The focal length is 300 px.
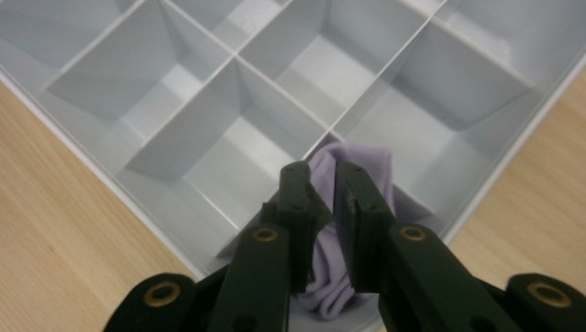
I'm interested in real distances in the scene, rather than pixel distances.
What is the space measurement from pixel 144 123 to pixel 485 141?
0.207 meters

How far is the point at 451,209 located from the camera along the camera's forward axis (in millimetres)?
120

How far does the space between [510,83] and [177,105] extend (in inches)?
7.66

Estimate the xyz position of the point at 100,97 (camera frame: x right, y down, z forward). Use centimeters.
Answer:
(-11.6, -4.2, 18.0)

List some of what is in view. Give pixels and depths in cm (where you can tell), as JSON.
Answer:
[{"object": "lilac cloth", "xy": [366, 166]}, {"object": "tray", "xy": [235, 62], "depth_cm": 15.4}]

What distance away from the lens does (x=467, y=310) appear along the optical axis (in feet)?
0.157

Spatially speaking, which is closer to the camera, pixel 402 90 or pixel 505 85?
pixel 505 85

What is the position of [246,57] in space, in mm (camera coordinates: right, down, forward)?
(-24, -58, 159)

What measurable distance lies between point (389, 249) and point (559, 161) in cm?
19.1

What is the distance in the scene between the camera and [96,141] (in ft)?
0.474

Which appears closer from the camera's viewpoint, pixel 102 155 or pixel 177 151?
pixel 102 155

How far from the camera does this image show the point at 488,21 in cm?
20.2

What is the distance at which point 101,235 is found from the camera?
0.190 metres

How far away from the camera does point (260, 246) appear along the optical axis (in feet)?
0.212

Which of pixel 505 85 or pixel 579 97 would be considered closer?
pixel 505 85

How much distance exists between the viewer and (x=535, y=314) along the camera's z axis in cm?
5.0

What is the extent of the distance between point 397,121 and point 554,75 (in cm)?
8.1

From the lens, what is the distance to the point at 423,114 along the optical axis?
0.195 meters
